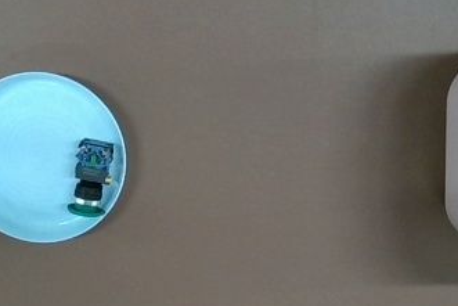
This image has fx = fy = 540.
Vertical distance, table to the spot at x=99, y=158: 1 inch
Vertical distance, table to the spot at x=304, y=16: 0 inches
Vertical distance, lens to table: 22 inches
